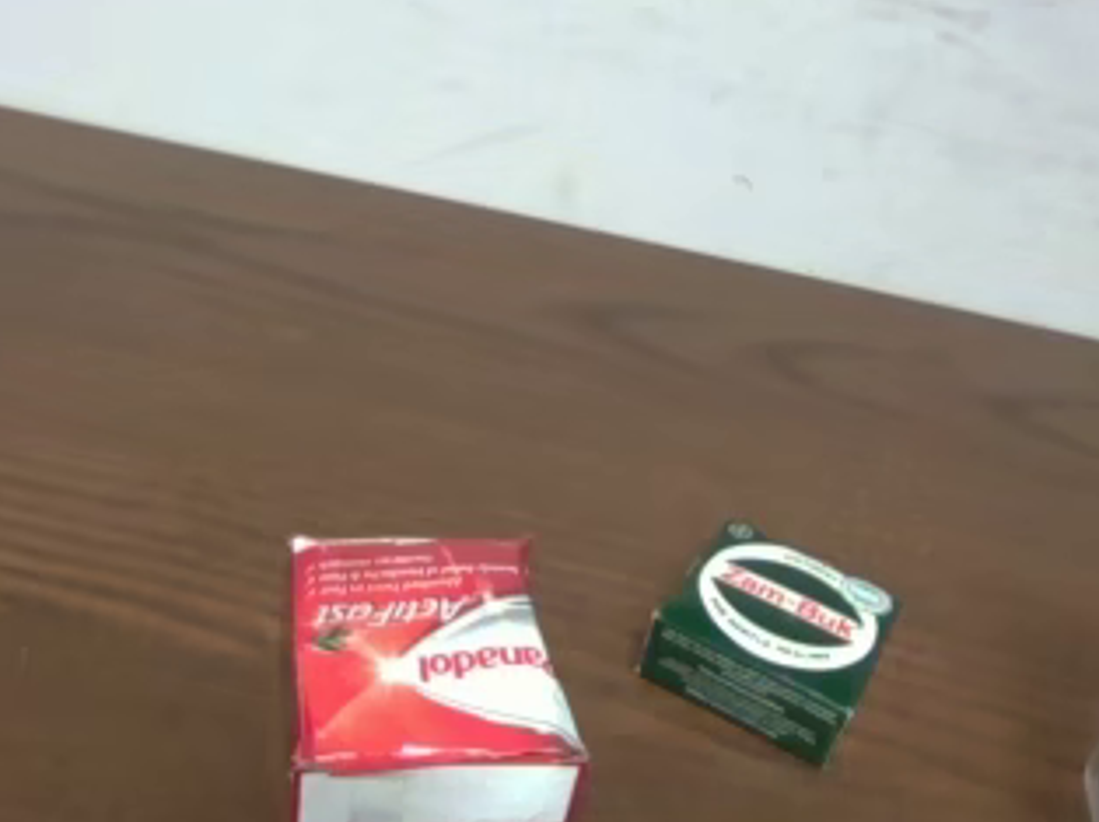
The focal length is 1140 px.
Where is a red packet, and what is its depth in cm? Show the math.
Pixel: (439, 750)
Opposite edges: (300, 690), (558, 686)
Apparent size = sqrt((558 - 300)**2 + (690 - 686)**2) = 258 px
Real size ~ 6.3 cm
Depth = focal length * real size / apparent size = 1140 * 6.3 / 258 = 27.8 cm
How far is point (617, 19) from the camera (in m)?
0.538
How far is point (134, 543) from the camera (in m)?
0.351
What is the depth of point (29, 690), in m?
0.300
